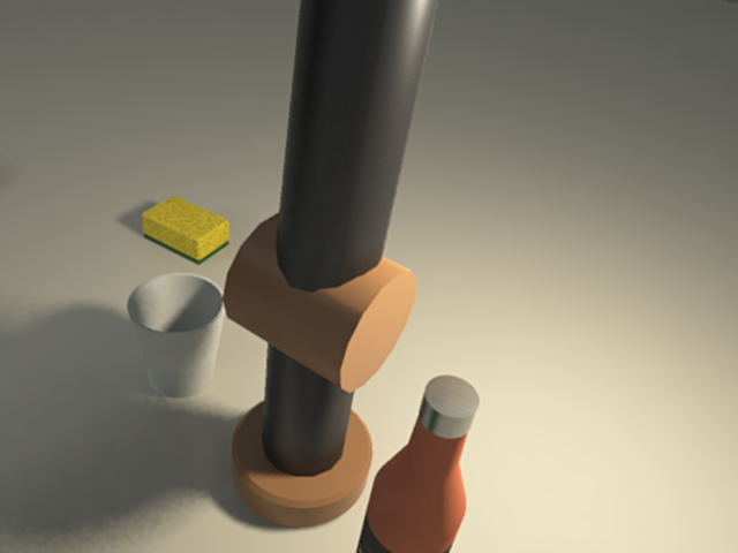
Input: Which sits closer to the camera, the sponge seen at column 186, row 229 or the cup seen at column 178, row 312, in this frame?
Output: The cup, by the look of it.
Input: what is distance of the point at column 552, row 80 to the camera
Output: Around 147.2 cm.
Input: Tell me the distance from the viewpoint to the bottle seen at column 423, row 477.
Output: Looks like 36.2 cm.
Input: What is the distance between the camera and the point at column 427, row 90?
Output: Roughly 131.0 cm from the viewpoint.
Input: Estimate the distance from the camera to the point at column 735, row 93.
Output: 158.3 cm from the camera.
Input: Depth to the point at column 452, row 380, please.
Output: Approximately 35.1 cm.
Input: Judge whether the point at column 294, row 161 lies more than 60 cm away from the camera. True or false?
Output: False.
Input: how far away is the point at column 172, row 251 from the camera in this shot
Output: Roughly 77.4 cm from the viewpoint.
